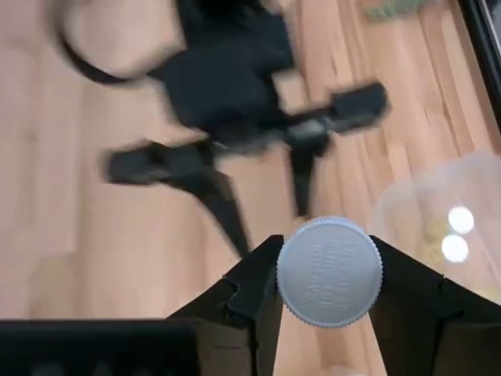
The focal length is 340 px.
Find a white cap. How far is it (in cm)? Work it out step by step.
Position in the image: (330, 262)
Endpoints: (291, 311), (367, 236)
Span in the image = sqrt((367 - 291)**2 + (311 - 236)**2) = 107 px
Real span ~ 2.5 cm
Depth = focal length * real span / span in the image = 340 * 2.5 / 107 = 7.9 cm
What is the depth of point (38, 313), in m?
0.346
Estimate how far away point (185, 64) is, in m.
0.157
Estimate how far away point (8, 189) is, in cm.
37.9
